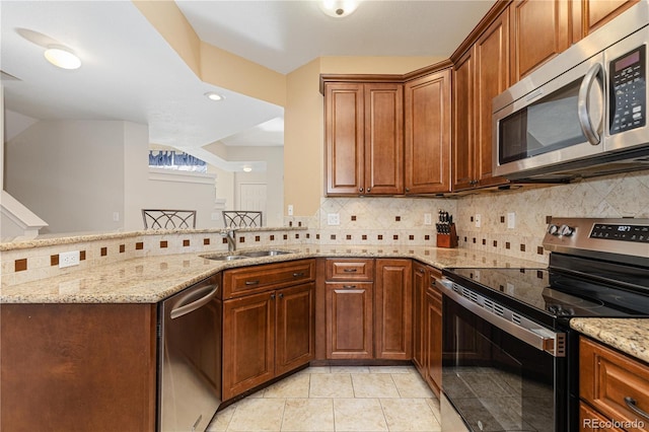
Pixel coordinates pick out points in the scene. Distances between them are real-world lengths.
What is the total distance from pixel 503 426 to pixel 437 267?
2.80 ft

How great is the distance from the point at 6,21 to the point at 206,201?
13.4 ft

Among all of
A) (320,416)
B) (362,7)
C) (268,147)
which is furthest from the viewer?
(268,147)

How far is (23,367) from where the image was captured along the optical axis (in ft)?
3.55

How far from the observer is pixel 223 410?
5.95 feet

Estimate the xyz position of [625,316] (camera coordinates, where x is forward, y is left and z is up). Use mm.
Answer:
(833, -859, -288)

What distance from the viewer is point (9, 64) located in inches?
100

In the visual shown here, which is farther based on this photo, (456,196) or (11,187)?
(11,187)

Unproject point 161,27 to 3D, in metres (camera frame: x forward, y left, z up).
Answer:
(2.00, 1.12, 1.29)

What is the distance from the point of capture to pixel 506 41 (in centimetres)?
166

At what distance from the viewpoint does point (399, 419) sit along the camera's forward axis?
1734mm

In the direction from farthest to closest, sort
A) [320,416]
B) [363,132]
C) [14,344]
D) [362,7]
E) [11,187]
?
[11,187]
[363,132]
[362,7]
[320,416]
[14,344]

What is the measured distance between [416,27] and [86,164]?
4832mm

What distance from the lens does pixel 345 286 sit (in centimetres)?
226

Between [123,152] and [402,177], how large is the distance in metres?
4.13

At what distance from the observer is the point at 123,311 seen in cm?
112

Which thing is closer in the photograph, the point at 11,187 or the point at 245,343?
the point at 245,343

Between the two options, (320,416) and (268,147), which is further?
(268,147)

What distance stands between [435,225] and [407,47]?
1.66m

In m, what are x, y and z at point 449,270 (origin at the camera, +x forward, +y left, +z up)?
(1.57, -0.67, -0.29)

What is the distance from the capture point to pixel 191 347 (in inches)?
55.2

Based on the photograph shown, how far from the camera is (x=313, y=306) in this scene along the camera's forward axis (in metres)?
2.27

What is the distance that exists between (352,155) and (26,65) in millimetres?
2978
